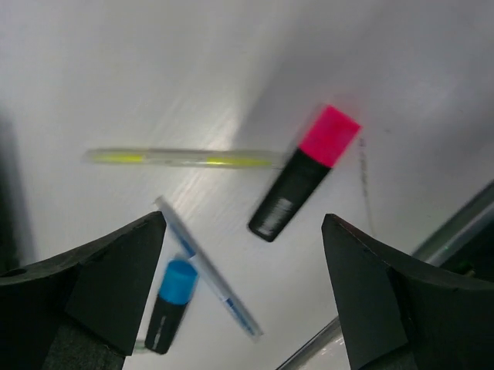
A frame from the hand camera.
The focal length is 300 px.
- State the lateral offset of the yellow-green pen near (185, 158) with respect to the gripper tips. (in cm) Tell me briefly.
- Should be 4.5 cm to the left.
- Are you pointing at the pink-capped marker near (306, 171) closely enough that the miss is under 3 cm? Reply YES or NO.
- NO
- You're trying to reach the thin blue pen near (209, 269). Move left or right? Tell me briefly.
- From what I can see, left.
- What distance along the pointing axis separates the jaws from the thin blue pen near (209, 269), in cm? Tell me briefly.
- About 2.4 cm.
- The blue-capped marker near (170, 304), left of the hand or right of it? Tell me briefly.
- From what I can see, left.
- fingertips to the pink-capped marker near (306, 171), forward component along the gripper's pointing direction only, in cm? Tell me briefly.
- Roughly 5.2 cm.
